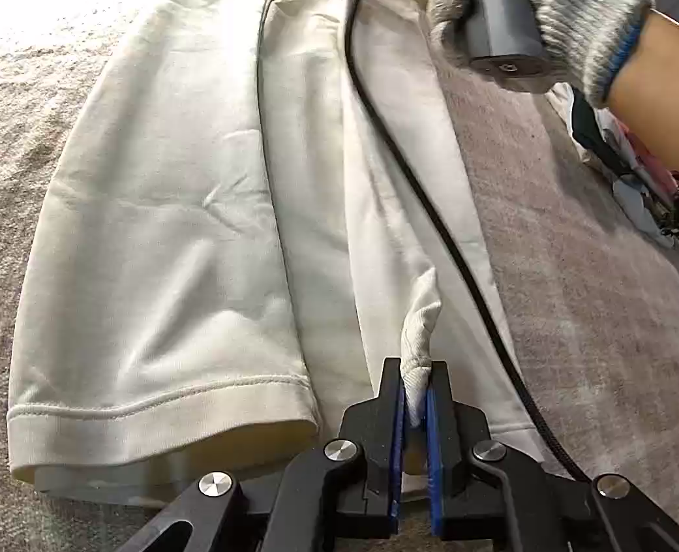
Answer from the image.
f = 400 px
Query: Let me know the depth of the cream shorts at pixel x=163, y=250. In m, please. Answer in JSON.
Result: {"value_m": 0.134}
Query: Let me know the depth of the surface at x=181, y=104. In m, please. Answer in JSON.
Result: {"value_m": 0.169}
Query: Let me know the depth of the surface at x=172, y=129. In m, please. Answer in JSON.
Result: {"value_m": 0.161}
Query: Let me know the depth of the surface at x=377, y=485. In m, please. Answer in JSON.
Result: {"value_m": 0.078}
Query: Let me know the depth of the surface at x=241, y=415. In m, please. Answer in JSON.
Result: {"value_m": 0.106}
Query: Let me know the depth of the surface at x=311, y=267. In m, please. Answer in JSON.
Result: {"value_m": 0.153}
